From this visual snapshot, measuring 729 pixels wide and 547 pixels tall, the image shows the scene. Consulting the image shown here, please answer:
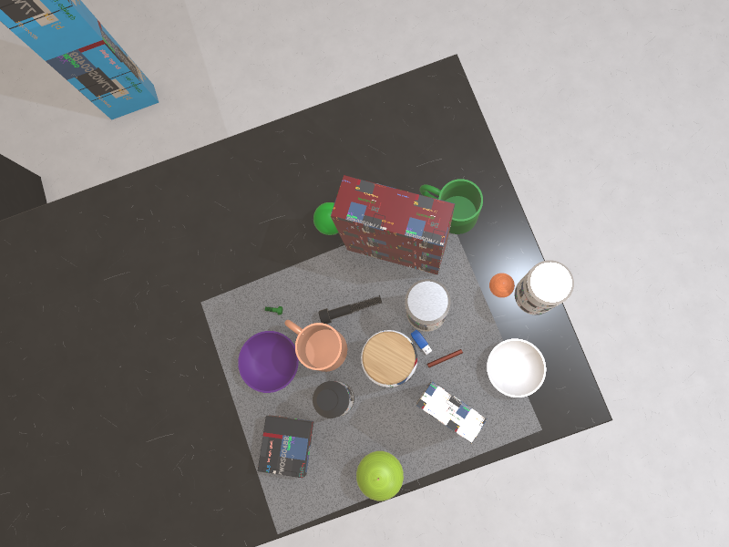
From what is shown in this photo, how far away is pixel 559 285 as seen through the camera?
0.859 meters

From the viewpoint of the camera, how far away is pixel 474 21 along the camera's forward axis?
2004mm

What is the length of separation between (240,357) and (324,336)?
141 millimetres

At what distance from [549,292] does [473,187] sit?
20.8cm

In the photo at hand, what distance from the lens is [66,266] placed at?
3.470ft

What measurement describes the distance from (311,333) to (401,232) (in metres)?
0.265

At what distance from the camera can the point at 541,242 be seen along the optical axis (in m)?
1.845

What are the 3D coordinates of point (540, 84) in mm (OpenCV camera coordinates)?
(569, -610, 1943)

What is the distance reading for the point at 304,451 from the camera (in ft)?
3.050

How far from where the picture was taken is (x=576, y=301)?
180.3 cm

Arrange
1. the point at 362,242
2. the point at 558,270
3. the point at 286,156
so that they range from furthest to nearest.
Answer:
the point at 286,156
the point at 362,242
the point at 558,270

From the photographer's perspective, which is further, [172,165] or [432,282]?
[172,165]

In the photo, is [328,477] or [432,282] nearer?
[432,282]

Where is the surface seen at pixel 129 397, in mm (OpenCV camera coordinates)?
(-391, 207, 1004)

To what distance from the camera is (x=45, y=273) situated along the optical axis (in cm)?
105.9

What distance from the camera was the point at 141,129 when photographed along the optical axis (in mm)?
2032

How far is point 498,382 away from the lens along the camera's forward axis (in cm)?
94.6

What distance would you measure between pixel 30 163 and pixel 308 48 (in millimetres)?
1020

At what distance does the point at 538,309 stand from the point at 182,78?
161.4 cm

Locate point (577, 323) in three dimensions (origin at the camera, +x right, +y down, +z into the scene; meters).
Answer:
(0.633, 0.148, 1.791)

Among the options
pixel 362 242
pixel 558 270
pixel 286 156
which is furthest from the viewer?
pixel 286 156

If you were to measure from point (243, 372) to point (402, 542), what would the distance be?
3.298ft
